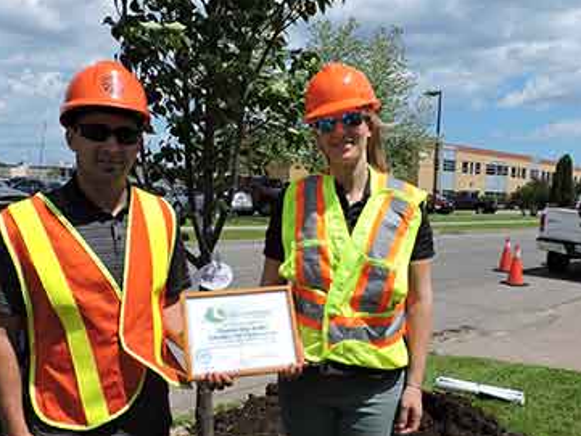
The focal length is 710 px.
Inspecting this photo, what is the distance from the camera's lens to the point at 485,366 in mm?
6815

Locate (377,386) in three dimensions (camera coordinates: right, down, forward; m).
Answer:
(0.29, 0.55, 2.29)

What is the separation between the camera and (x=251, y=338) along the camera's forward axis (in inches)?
86.0

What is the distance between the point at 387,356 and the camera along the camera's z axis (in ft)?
7.44

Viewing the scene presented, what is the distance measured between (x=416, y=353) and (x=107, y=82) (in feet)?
4.36

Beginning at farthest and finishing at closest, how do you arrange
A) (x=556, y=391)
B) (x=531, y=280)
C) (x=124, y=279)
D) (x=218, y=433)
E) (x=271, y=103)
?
(x=531, y=280) > (x=556, y=391) > (x=218, y=433) > (x=271, y=103) > (x=124, y=279)

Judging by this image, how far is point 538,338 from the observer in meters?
8.54

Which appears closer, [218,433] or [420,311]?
[420,311]

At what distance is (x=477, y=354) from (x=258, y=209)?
25142 mm

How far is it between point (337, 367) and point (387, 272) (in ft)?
1.13

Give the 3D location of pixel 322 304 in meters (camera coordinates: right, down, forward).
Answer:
(0.10, 0.28, 2.27)

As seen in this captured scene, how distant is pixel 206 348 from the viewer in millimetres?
2137

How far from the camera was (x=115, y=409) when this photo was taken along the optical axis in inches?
80.7

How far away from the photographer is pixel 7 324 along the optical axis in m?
1.98

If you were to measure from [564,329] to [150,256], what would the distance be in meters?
8.29

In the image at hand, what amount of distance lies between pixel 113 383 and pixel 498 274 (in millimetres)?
14338

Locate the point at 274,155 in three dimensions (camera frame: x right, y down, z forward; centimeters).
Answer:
(-7, -29, 332)

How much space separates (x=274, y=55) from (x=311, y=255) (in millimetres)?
1120

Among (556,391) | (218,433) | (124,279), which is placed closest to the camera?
(124,279)

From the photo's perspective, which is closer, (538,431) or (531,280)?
(538,431)

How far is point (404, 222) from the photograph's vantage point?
2.35 m

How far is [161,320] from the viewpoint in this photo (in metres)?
2.20

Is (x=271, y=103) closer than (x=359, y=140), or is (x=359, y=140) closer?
(x=359, y=140)
